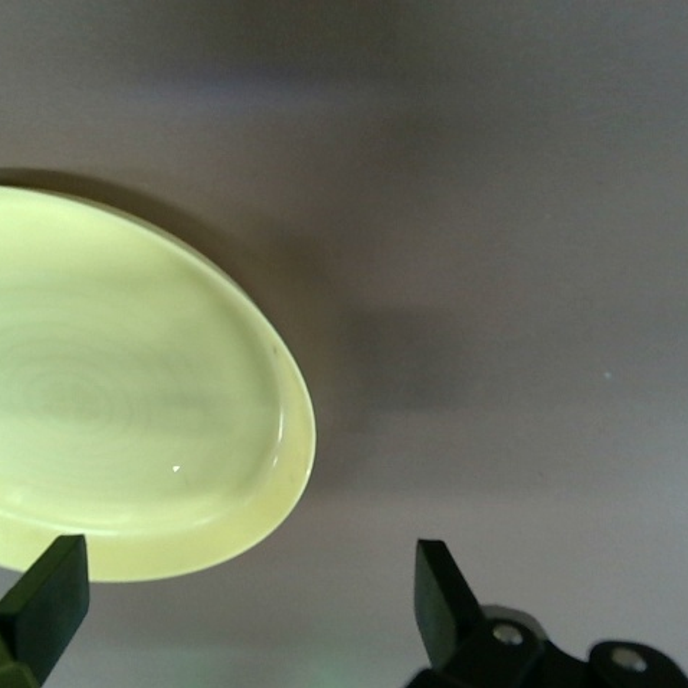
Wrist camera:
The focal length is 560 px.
**Question:** Is the plate @ (59,382) positioned to the left or right of the gripper in this frame?
**Answer:** left

**Question:** How far away along the pointing direction is the plate @ (59,382) from the gripper fingertips? (Unit: centimeters)
**Answer:** 4.5 cm

**Question:** To point my fingers straight at the plate @ (59,382), up or down in my image?
**Answer:** up

